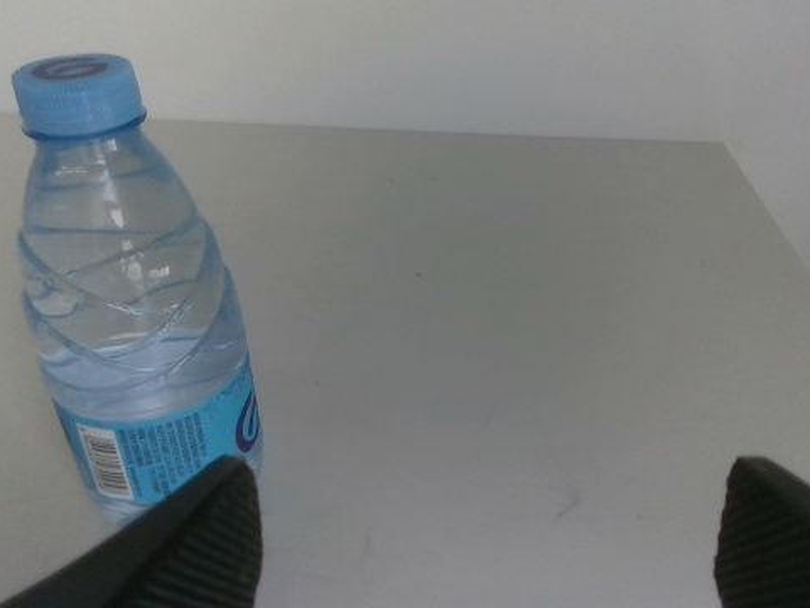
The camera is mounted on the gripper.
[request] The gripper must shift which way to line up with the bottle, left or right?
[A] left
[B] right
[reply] [A] left
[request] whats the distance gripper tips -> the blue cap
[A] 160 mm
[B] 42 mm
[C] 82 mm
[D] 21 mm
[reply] [A] 160 mm
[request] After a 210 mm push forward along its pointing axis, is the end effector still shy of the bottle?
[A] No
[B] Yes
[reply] [A] No
